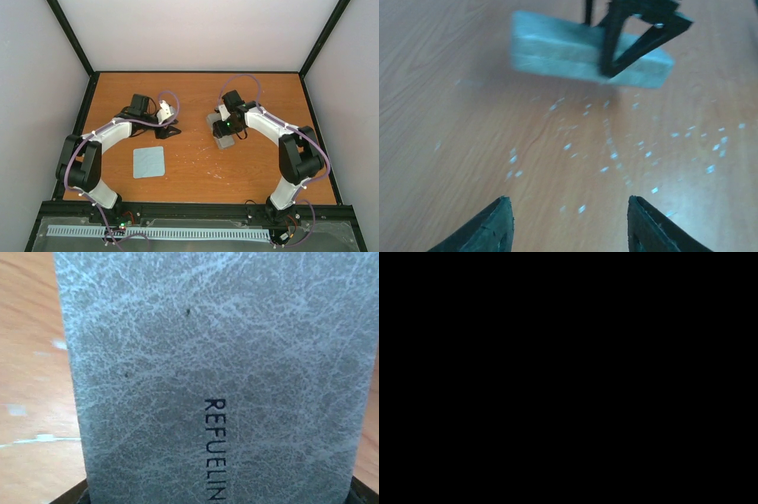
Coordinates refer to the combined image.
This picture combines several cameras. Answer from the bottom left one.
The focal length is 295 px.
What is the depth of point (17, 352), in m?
0.15
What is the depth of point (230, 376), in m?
0.06
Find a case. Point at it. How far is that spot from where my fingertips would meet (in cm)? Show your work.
Where the fingertips would meet: at (221, 479), depth ≈ 9.6 cm
Case: at (218, 313), depth ≈ 5.6 cm
Forward = object depth - fingertip depth = 5.6 - 9.6 = -4.0 cm
Right of the fingertips ≈ -0.1 cm
Down from the fingertips ≈ -4.5 cm
Total distance = √(forward² + right² + down²) = √((-4.0)² + (-0.1)² + (-4.5)²) = 6.0 cm
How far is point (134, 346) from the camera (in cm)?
5.7
